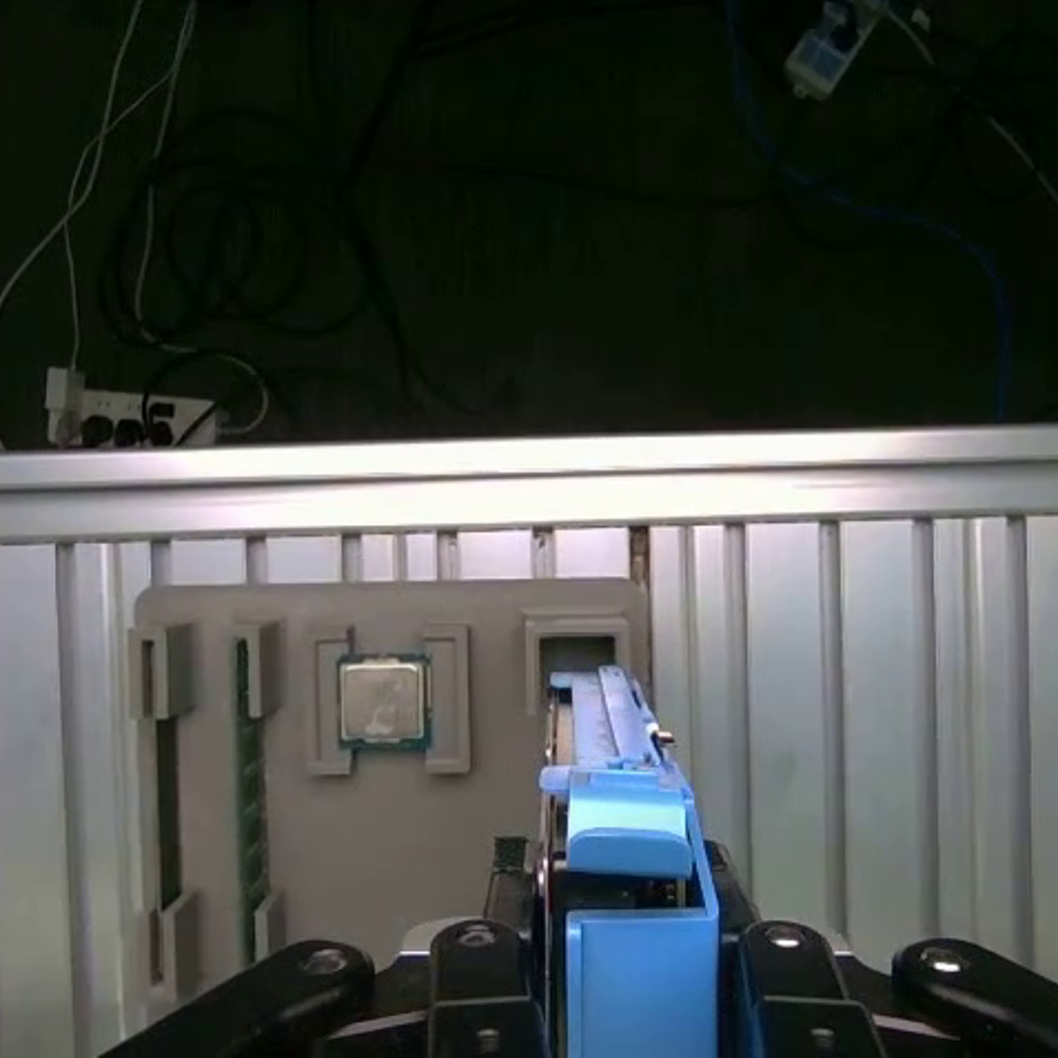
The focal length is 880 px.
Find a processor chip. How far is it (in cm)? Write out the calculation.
Pixel: (380, 686)
Edges: (383, 657), (383, 746)
Size in pixels = 746 - 657 = 89 px
Actual size: about 3.5 cm
Distance from the camera = focal length * actual size / size in pixels = 880 * 3.5 / 89 = 34.6 cm
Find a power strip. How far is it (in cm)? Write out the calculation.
Pixel: (85, 415)
Edges: (47, 406), (219, 421)
Size in pixels = sqrt((219 - 47)^2 + (421 - 406)^2) = 173 px
Actual size: about 21.9 cm
Distance from the camera = focal length * actual size / size in pixels = 880 * 21.9 / 173 = 111.4 cm
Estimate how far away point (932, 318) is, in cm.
118.5
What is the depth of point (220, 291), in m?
1.183
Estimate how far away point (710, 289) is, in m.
1.180
